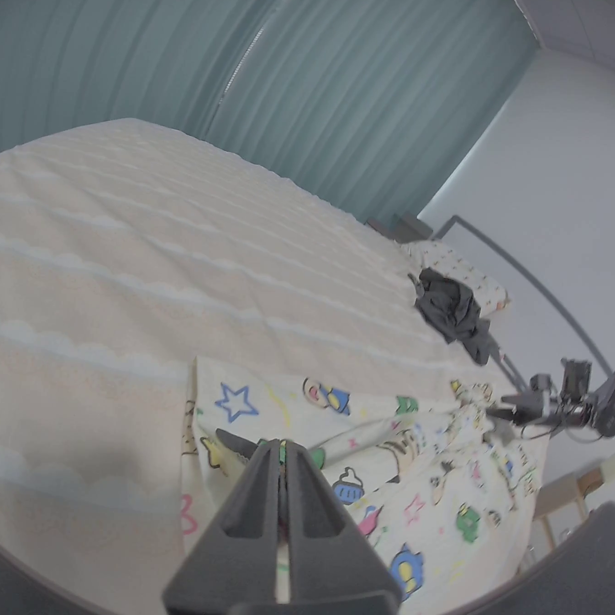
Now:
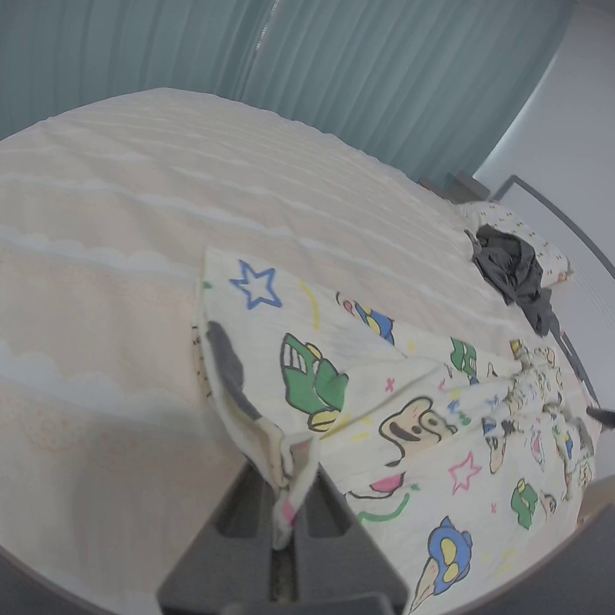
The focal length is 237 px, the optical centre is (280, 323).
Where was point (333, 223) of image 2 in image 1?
[294, 294]
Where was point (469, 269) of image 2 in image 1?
[412, 316]
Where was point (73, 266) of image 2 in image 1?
[68, 367]
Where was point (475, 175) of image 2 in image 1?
[420, 215]
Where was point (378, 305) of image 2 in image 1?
[336, 379]
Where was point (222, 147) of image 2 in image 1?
[190, 206]
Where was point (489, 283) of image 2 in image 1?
[430, 326]
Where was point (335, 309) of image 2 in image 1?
[301, 405]
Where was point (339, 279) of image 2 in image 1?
[302, 360]
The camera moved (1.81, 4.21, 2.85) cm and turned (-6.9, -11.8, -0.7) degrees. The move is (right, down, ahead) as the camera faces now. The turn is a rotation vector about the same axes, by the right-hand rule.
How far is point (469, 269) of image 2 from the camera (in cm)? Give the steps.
Same point in image 1: (412, 316)
Lens distortion: too large to triangulate
Depth by eye ≈ 39.2 cm
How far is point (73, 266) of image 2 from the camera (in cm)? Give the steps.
Same point in image 1: (68, 367)
Lens distortion: too large to triangulate
Depth by eye ≈ 10.6 cm
